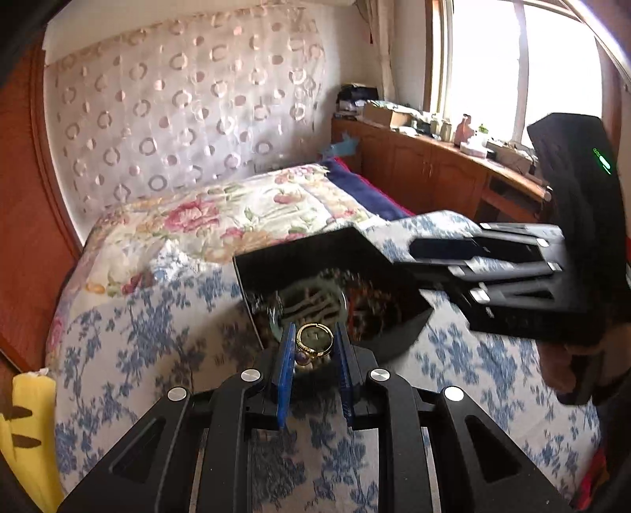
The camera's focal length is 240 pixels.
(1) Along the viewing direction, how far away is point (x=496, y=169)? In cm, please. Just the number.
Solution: 91.4
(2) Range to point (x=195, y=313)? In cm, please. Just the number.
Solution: 23.0
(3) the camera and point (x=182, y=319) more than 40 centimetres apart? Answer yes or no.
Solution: No.
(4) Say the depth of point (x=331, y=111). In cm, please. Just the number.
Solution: 188.0
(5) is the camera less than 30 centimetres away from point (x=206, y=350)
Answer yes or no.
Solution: Yes.
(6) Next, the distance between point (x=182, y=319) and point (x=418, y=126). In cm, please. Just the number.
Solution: 188.1
